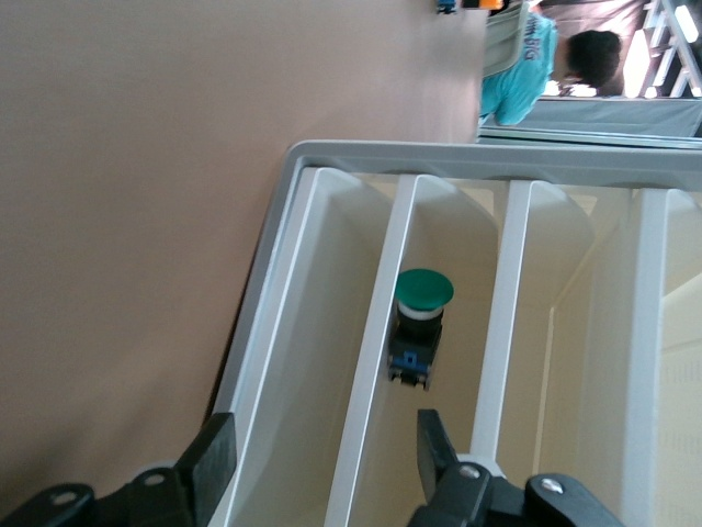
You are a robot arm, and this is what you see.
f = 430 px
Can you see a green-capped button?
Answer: yes
